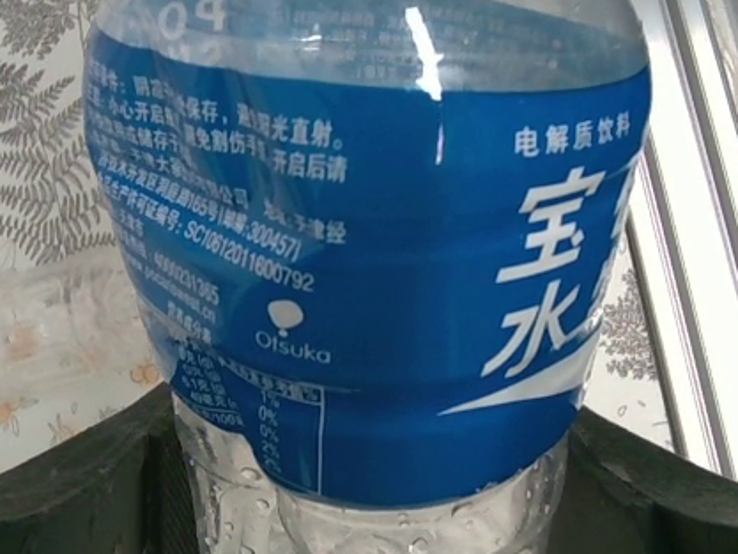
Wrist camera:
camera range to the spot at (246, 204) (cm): 6.2
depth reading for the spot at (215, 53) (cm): 6.1
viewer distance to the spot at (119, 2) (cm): 7.1
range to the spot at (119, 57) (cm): 6.6
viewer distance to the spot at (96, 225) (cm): 38.8
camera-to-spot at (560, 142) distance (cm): 6.0
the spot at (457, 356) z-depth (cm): 6.5
